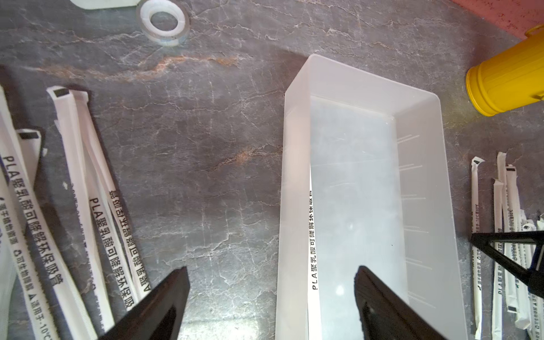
what correction lines the end effector up with the translucent storage box located at (363, 131)? horizontal and vertical
(A) right by 12.2 cm; up by 1.6 cm
(B) left by 12.2 cm; up by 1.6 cm
=> (A) right by 12.2 cm; up by 1.6 cm
What distance along the pointing axis separates the jaws from the translucent storage box located at (363, 131)?
(A) 17.9 cm
(B) 34.8 cm
=> (A) 17.9 cm
